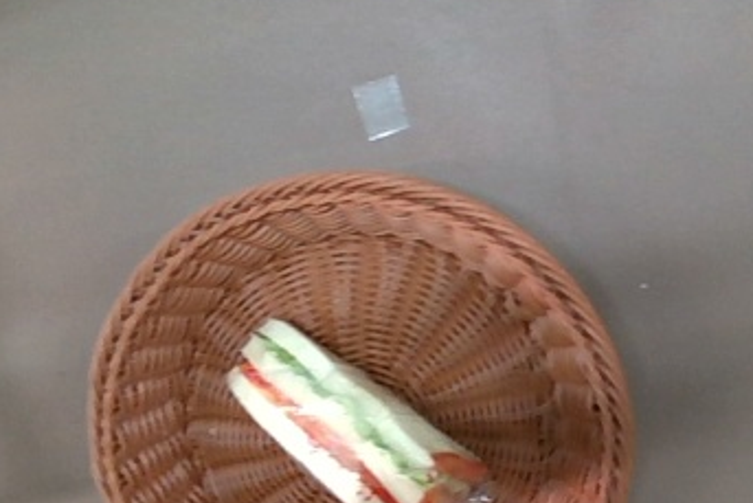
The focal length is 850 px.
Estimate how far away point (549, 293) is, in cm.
43.4
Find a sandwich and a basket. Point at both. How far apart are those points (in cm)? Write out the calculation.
Sandwich: at (361, 429), depth ≈ 44.2 cm
Basket: at (189, 486), depth ≈ 50.3 cm
Offset in the image plane ≈ 11.5 cm
Depth offset = 50.3 - 44.2 = 6.1 cm
Distance = √(offset in the image plane² + depth offset²) = √(11.5² + 6.1²) = 13.0 cm
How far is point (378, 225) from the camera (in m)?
0.452
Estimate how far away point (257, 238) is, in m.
0.454
